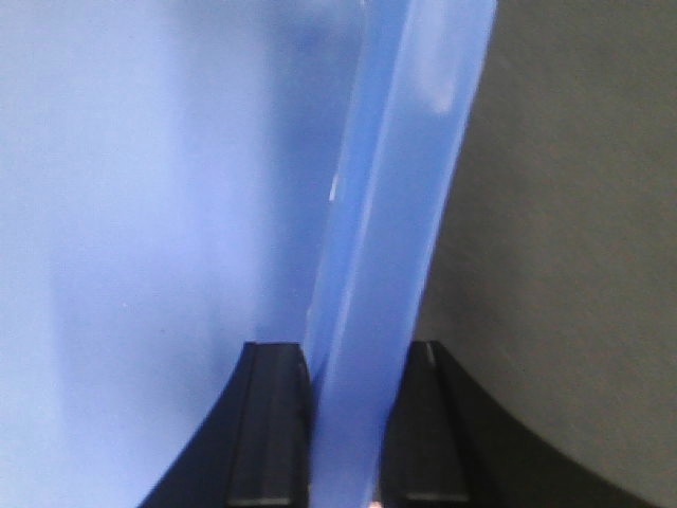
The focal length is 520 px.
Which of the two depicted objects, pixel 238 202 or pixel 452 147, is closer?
pixel 452 147

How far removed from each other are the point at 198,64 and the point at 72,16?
0.039 meters

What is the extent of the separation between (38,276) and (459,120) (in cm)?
14.0

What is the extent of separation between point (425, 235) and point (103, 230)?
113mm

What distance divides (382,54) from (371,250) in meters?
0.068

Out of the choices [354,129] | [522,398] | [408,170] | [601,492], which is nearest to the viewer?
[601,492]

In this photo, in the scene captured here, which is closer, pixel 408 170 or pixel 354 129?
pixel 408 170

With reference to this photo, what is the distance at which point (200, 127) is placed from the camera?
0.163 meters

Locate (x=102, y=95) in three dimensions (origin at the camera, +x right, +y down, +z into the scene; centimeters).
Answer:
(-7.1, -4.2, 15.9)

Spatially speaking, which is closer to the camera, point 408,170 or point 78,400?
point 408,170

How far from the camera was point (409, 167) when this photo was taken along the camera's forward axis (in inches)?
3.64

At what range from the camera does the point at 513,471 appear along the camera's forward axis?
0.220ft

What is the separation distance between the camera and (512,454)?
2.80 inches

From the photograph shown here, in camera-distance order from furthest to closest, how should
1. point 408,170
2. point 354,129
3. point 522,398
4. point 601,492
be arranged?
point 522,398 → point 354,129 → point 408,170 → point 601,492

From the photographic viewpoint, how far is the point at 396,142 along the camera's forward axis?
92 mm

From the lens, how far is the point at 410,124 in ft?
0.300

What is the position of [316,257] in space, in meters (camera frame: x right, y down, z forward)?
(-0.007, 0.007, 0.172)

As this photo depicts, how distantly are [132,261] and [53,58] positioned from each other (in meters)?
0.065

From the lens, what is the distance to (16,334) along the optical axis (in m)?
0.166

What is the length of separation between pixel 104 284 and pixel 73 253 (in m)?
0.013

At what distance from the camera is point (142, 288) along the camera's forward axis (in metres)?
0.168

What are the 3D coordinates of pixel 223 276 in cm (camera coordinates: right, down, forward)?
(-3.7, 1.3, 17.1)

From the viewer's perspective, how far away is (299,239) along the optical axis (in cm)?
17.1
